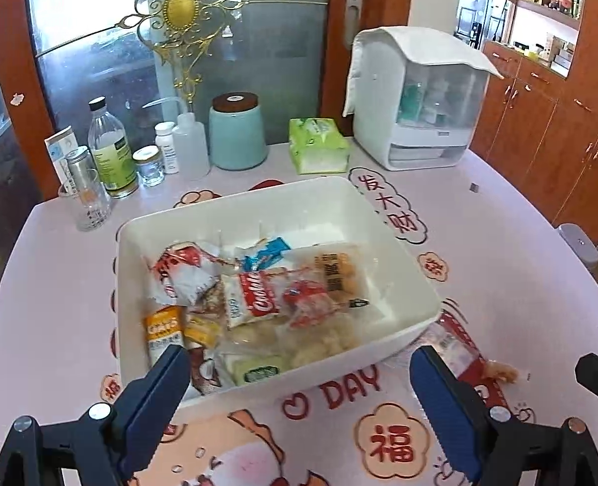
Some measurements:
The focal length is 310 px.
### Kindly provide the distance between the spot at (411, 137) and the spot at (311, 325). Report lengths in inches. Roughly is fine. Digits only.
17

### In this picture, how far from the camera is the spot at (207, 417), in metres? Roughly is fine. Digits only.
0.26

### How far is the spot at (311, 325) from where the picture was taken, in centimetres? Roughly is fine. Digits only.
29

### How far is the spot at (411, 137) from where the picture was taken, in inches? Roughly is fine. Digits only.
21

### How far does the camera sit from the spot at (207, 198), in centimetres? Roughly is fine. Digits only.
52

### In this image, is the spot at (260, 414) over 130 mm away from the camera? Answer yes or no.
yes

